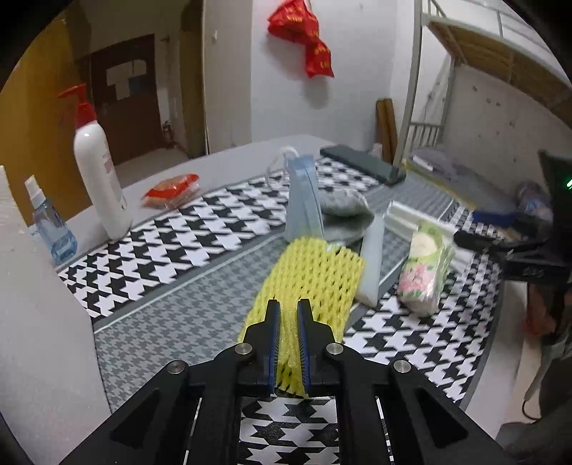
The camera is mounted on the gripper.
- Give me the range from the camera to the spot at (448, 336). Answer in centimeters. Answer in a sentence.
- It's roughly 14.2 cm from the lens.
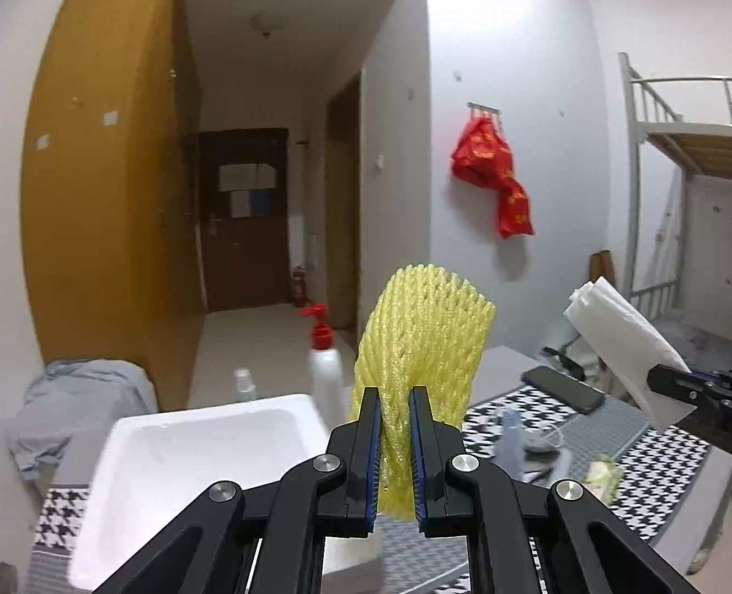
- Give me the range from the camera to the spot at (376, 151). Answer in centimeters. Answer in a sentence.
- It's roughly 188.2 cm from the lens.
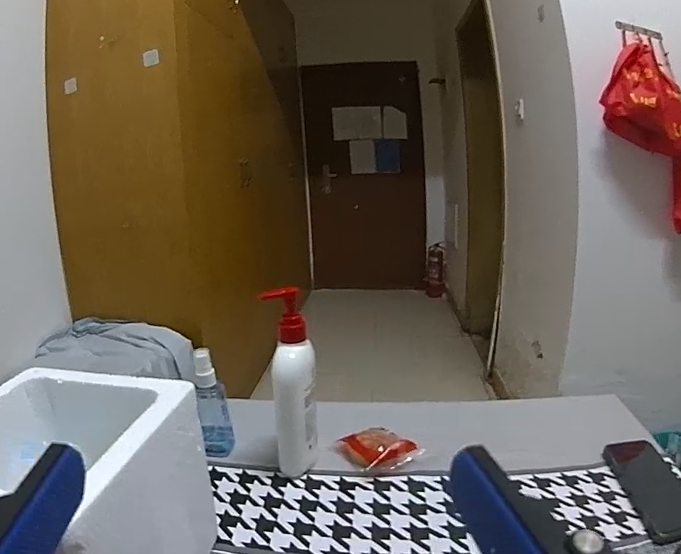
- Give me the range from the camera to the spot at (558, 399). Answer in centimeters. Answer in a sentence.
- It's roughly 57.8 cm from the lens.
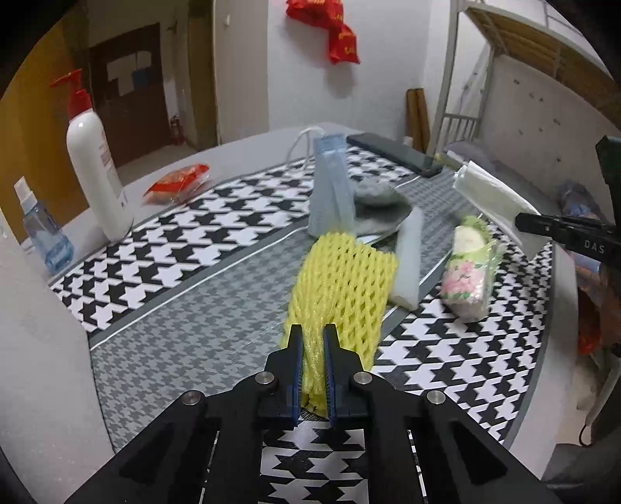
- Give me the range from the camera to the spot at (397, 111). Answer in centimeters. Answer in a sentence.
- It's roughly 162.9 cm from the lens.
